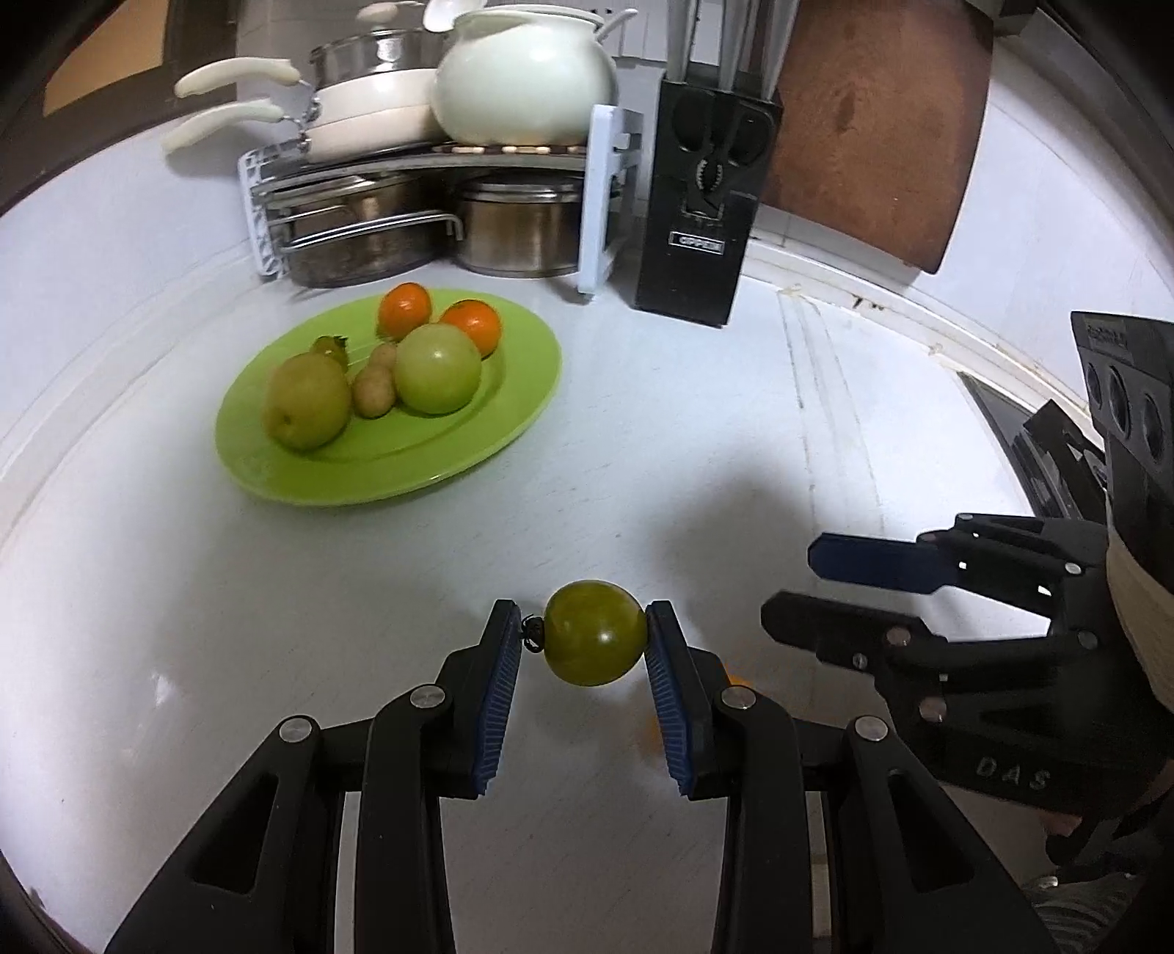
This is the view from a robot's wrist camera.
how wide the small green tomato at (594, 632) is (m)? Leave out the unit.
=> 0.028
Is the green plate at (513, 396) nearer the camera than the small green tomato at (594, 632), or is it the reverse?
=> small green tomato
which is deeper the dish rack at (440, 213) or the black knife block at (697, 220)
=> dish rack
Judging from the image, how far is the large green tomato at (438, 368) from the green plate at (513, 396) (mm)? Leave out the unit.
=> 44
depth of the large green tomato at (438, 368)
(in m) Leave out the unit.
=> 0.214
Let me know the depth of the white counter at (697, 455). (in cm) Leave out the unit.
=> 23.7
